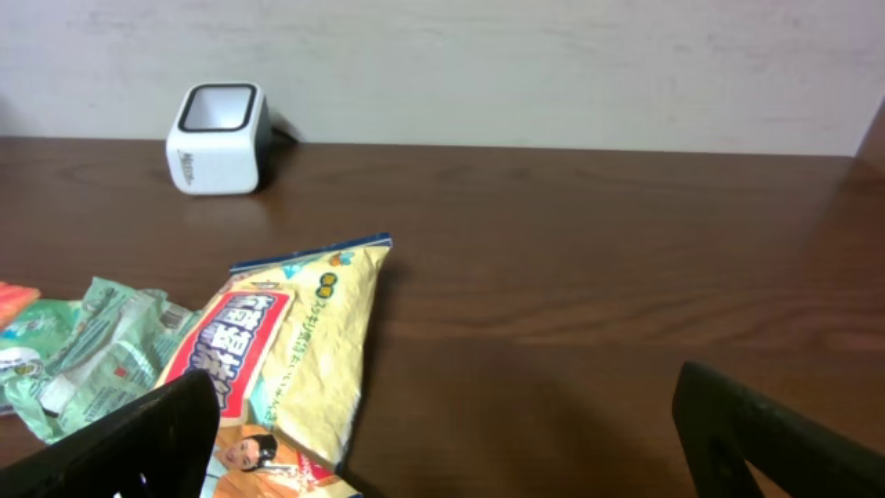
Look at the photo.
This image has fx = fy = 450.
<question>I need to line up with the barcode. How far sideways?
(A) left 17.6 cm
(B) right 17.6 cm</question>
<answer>A</answer>
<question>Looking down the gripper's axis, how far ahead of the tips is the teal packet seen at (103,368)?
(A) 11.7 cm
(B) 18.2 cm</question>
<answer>A</answer>
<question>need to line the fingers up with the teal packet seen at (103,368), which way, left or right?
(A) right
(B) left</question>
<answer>B</answer>
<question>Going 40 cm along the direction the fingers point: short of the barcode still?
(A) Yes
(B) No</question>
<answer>B</answer>
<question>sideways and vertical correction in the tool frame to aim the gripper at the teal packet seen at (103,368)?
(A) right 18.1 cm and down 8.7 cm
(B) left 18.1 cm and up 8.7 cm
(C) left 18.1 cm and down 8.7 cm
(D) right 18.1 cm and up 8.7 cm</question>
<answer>C</answer>
